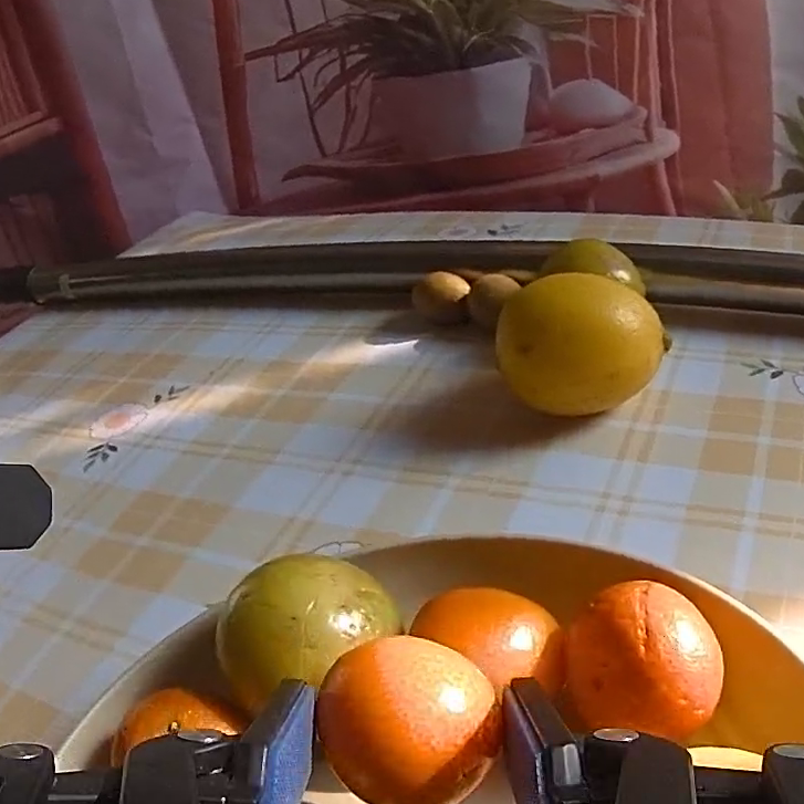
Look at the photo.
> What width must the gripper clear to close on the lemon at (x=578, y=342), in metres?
about 0.062 metres
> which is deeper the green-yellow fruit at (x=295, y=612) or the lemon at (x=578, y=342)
the lemon
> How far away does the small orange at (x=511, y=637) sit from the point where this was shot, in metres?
about 0.189 metres
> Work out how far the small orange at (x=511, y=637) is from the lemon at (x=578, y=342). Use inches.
about 5.2 inches
